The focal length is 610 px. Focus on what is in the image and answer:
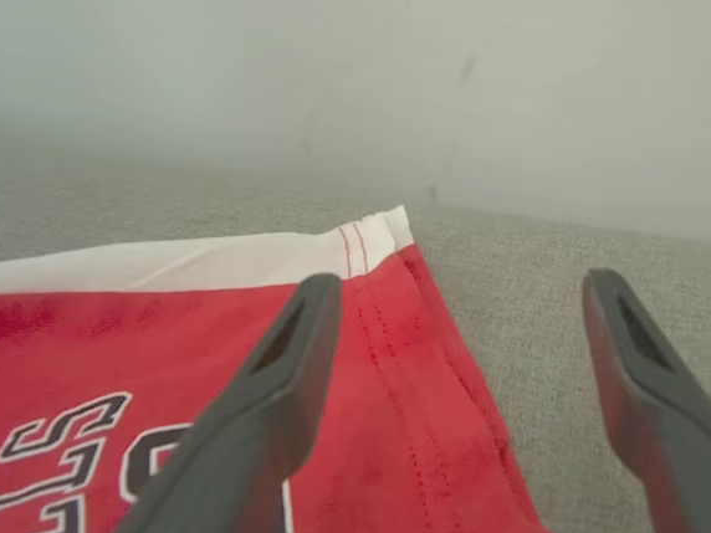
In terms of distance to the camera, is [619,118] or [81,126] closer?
[619,118]

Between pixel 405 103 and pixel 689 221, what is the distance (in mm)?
184

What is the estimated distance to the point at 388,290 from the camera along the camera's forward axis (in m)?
0.177

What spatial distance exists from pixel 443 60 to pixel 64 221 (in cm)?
20.5

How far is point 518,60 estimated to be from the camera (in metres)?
0.322

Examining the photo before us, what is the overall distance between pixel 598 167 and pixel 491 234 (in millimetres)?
155

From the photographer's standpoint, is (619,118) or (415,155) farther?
(415,155)

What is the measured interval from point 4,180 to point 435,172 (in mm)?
224

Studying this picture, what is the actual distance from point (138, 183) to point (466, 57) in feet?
0.590

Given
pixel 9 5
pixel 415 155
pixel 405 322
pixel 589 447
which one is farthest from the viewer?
pixel 9 5

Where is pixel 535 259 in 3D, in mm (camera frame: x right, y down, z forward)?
(60, -3, 200)

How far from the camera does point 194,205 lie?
266mm

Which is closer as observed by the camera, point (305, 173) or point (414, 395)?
point (414, 395)

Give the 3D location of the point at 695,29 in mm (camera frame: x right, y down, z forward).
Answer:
(163, -117, 269)

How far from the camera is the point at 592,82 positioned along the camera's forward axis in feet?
1.016

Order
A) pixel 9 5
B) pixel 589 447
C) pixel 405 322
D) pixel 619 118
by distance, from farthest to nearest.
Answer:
pixel 9 5
pixel 619 118
pixel 405 322
pixel 589 447

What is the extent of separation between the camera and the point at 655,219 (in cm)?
33.7

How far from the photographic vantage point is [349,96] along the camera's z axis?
38.8cm

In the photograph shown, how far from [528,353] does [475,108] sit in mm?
225

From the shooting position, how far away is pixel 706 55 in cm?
27.3

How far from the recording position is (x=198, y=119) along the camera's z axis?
46.0cm

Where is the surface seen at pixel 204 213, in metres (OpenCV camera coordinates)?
(-0.058, -0.022, 0.260)

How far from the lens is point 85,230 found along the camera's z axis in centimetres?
25.7
